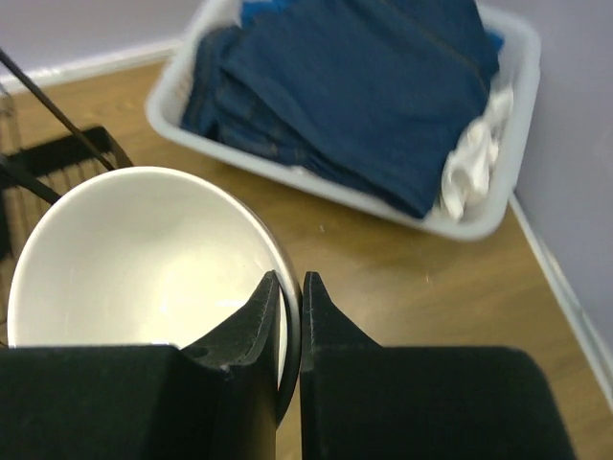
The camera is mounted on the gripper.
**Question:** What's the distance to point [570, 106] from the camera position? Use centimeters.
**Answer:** About 38.0 centimetres.

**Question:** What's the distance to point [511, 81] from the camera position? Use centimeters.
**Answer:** About 38.4 centimetres.

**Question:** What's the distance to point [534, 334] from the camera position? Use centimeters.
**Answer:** About 38.9 centimetres.

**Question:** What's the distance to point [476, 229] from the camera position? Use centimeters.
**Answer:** About 31.7 centimetres.

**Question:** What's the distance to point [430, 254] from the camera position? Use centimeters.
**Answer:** About 41.8 centimetres.

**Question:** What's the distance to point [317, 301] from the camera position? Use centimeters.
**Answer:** About 11.1 centimetres.

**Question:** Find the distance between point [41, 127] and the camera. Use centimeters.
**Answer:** About 47.6 centimetres.

